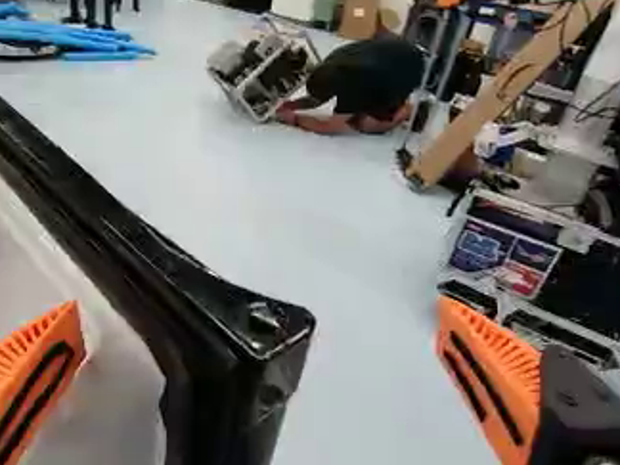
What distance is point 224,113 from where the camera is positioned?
271.0 cm

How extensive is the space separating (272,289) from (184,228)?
412 millimetres

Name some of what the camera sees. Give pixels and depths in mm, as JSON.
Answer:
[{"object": "floor", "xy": [347, 364], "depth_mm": 1247}]

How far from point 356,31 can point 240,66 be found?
384.0 cm

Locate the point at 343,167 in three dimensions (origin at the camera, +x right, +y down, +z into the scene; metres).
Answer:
(0.168, -0.342, 2.407)

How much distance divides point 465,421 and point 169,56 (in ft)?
11.325

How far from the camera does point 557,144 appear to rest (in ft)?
4.483

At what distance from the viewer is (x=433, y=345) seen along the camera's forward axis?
1.406 meters

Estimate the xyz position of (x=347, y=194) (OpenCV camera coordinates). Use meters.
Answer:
(0.166, -0.179, 2.142)

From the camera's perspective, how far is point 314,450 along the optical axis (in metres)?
1.008

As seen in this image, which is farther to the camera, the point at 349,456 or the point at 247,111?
the point at 247,111

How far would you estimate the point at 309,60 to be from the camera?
262.3 cm

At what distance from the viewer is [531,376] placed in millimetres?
142

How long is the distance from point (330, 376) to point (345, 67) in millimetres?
1936

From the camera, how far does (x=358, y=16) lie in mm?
5791

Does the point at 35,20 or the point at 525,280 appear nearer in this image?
the point at 525,280

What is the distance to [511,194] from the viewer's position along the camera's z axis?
1.395 m

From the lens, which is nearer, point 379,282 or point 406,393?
point 406,393
